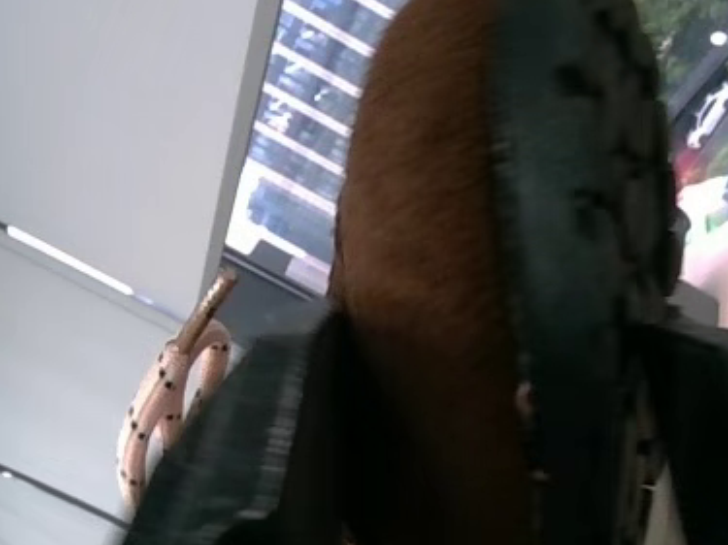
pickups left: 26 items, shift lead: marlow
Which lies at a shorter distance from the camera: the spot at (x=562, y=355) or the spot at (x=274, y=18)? The spot at (x=562, y=355)
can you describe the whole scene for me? a brown, fuzzy-looking item with a dark, patterned side fills the middle of the view, with dark gripper parts around its lower end. a pale pinkish cord with black specks loops out on the left. behind it there are white panels and a bright window, and the view is tilted.
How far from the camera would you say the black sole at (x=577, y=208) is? 7.9 centimeters
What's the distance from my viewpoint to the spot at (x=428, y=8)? 9.3 centimeters
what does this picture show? it shows a close-up of a brown and dark item, probably a shoe, at a gripper, with a speckled cord loop, white panels and a bright window behind.
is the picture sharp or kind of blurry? it's kind of blurry, and the thing up close is dark against a bright background.
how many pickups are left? there are 26 items left to pick up.
